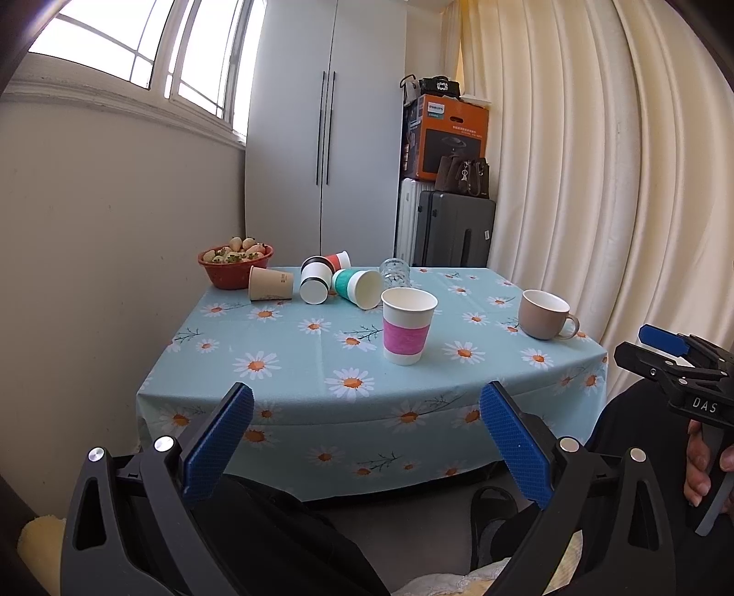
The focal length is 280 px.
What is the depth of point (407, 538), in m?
0.465
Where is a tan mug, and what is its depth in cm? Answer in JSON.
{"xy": [546, 320], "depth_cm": 43.4}
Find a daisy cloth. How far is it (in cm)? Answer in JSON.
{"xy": [321, 366], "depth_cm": 37.2}
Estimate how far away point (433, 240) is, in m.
1.482
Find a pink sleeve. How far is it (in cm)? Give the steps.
Position in the image: (406, 341)
Edges: (383, 336), (424, 341)
Size in pixels = sqrt((424 - 383)^2 + (341 - 336)^2) = 41 px
Physical size ≈ 5.6 cm
Depth = focal length * physical size / size in pixels = 280 * 5.6 / 41 = 38.2 cm
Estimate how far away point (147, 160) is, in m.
0.554
